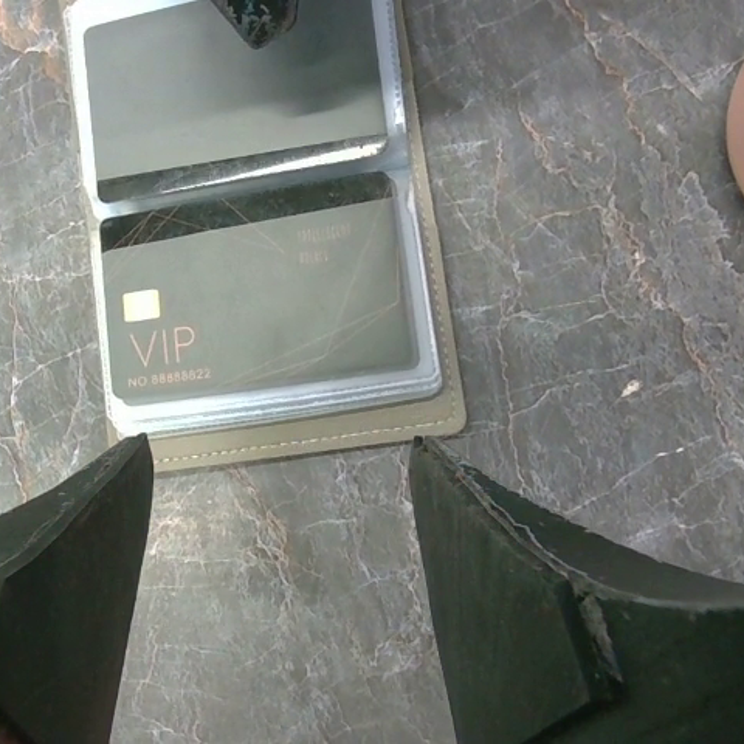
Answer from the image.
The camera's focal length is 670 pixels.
To line up with the plain dark card at 222,93, does the gripper go right or left? -> left
What 3D move in camera directions (left/right, up/down, forward/back) takes the VIP card at 261,303 to the position of the plain dark card at 222,93? I need it in m. No need to be exact. -> left: 0.01 metres, up: 0.06 metres, forward: 0.01 metres
